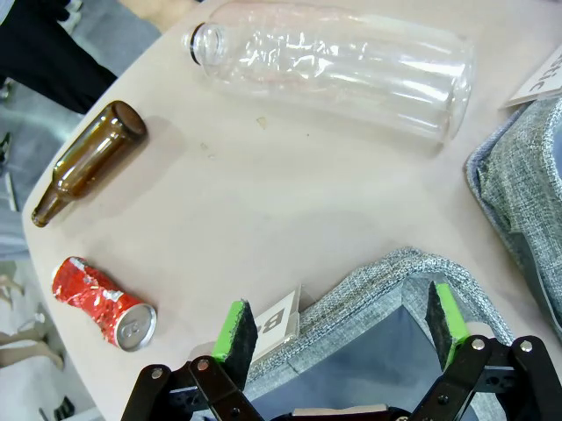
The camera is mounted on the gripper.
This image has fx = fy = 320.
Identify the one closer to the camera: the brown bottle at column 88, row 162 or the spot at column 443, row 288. The spot at column 443, row 288
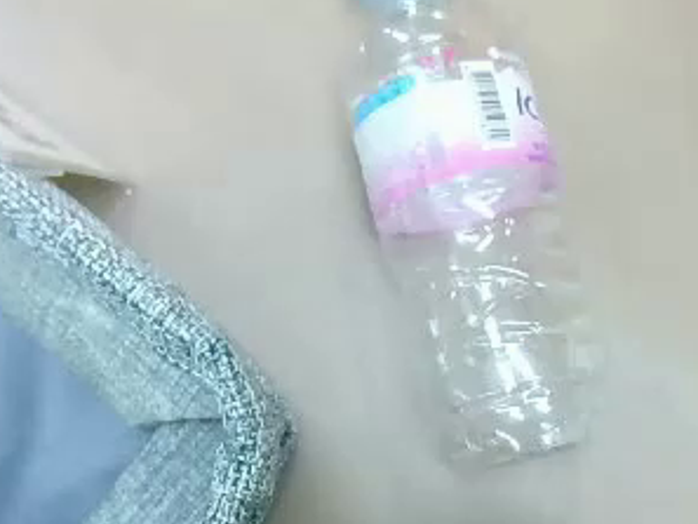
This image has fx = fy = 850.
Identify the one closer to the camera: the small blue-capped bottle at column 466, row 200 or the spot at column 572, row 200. The small blue-capped bottle at column 466, row 200
